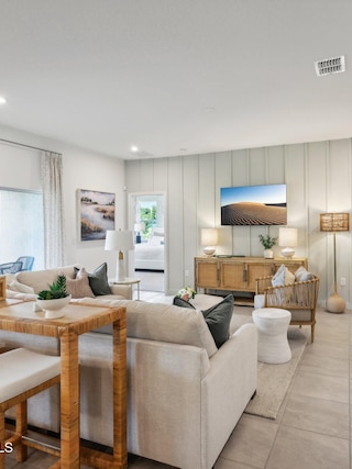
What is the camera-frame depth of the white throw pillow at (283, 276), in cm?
411.5
